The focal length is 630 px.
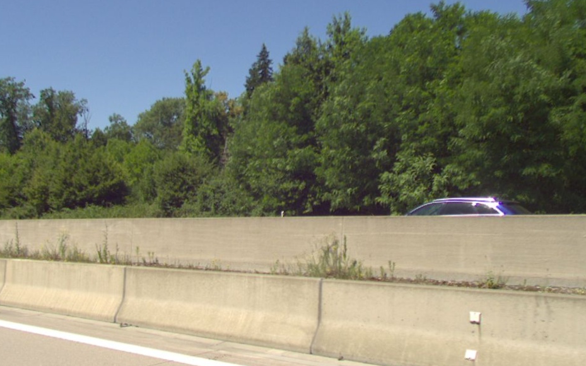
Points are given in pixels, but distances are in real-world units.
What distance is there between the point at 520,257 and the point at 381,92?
28216 mm

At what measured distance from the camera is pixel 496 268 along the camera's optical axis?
8501 millimetres

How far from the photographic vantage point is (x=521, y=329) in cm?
608

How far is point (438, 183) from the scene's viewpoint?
31851mm

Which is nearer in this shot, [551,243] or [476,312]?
[476,312]

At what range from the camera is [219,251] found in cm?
1125

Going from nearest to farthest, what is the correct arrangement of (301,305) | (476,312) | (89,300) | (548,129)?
1. (476,312)
2. (301,305)
3. (89,300)
4. (548,129)

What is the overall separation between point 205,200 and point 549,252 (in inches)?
1333

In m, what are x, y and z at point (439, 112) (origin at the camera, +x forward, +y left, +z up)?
(32.71, -7.18, 3.38)

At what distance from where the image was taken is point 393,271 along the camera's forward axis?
932cm

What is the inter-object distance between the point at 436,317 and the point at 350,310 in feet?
3.24

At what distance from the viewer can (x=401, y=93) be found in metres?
32.9

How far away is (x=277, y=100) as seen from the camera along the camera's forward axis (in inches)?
1419

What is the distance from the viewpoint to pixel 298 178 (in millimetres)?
37728

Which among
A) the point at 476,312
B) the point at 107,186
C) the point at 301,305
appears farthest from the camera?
the point at 107,186

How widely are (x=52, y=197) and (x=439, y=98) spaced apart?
34828 millimetres

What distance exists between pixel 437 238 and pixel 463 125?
25630mm

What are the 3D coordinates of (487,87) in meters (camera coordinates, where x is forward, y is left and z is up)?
(28.64, -8.25, 3.97)

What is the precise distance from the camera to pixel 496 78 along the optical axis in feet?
98.5

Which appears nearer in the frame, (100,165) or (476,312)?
(476,312)

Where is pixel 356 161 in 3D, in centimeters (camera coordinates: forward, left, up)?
(3291, -316, 102)

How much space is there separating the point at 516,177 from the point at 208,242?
76.2 ft

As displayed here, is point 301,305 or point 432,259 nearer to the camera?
point 301,305
